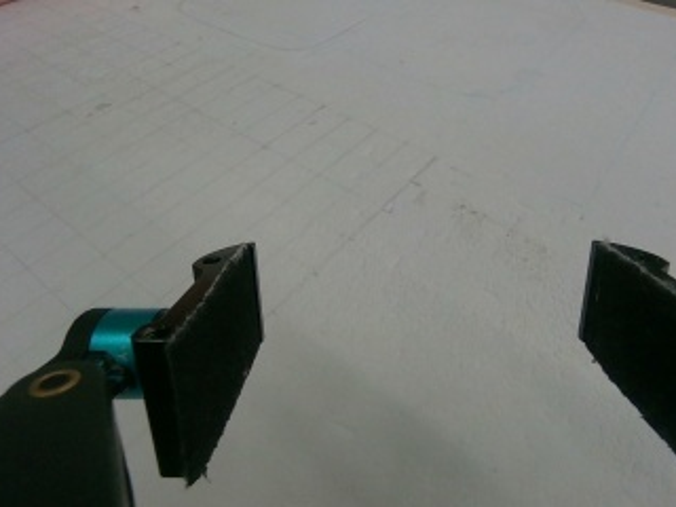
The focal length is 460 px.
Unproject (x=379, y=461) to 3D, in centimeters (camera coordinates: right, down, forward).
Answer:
(1.3, 6.4, 13.9)

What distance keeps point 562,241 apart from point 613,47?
201mm

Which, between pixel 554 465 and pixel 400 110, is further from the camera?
pixel 400 110

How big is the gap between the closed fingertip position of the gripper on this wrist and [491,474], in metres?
0.069

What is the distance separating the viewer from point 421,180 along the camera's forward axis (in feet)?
0.729

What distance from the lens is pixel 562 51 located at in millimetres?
302

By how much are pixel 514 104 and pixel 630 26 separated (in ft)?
0.501

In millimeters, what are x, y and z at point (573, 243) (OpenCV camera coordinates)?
(102, -4, 191)

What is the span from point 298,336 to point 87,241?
0.108 meters

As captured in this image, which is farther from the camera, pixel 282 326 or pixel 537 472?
pixel 282 326

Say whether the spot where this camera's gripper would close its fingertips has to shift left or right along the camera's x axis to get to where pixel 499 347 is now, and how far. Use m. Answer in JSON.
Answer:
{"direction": "right", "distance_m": 0.041}

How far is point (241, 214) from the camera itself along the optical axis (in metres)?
0.214

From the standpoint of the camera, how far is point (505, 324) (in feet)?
0.549

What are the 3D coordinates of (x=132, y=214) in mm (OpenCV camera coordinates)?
(-94, -18, 218)

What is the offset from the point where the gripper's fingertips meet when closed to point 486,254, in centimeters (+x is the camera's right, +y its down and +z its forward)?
(4.6, -0.8, 7.9)

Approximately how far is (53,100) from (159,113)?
0.230 ft

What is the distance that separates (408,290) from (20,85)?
0.284 meters

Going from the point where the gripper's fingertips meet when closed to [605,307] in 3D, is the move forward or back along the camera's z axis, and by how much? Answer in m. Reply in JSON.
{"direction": "back", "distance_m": 0.023}

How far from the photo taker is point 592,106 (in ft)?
0.847

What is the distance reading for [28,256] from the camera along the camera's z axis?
0.204 meters

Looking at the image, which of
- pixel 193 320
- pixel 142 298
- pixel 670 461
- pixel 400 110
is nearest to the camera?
pixel 193 320

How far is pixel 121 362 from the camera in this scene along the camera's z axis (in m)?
0.077

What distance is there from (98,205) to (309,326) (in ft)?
0.406

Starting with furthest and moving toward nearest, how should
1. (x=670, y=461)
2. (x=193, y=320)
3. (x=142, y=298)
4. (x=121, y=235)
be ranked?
(x=121, y=235), (x=142, y=298), (x=670, y=461), (x=193, y=320)

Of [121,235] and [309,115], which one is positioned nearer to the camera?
[121,235]

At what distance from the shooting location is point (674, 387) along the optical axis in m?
0.070

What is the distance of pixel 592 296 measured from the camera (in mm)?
93
